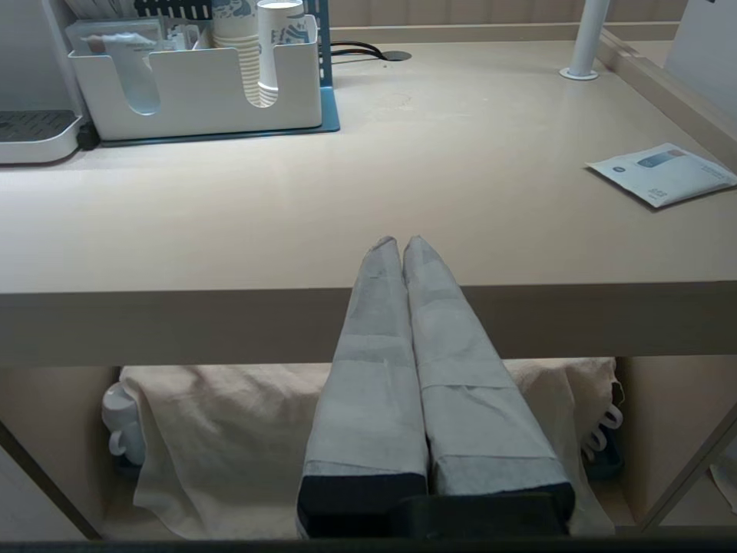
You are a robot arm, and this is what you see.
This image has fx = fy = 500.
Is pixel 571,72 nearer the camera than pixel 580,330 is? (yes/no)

no

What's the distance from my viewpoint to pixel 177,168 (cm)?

56.7 centimetres

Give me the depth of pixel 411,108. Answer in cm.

69.6 centimetres

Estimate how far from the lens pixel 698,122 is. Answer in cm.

61.1 centimetres

